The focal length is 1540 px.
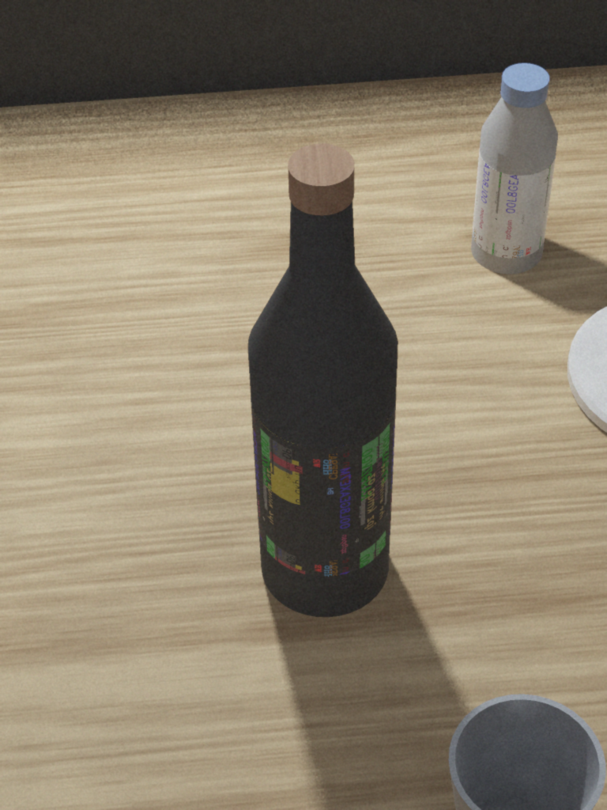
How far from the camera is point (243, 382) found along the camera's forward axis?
101.3 centimetres

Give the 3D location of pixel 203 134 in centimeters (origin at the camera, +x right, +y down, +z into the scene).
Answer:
(-7.7, -21.0, 119.0)

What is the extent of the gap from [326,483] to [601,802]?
8.72 inches

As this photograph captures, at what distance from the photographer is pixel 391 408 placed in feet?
2.587

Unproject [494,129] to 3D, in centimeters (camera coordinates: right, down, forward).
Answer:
(12.5, -18.0, 100.5)

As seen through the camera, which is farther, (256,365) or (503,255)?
(503,255)

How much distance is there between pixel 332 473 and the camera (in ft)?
2.595

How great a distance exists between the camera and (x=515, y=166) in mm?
1008

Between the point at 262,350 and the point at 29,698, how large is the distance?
0.823 feet

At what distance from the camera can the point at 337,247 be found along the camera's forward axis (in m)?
0.709

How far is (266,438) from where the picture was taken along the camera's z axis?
79.2 cm

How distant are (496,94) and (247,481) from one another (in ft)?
1.430

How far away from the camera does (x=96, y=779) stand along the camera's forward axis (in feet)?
2.689

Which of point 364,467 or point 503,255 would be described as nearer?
point 364,467

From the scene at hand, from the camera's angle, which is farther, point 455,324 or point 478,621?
point 455,324

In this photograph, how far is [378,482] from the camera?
81.6cm
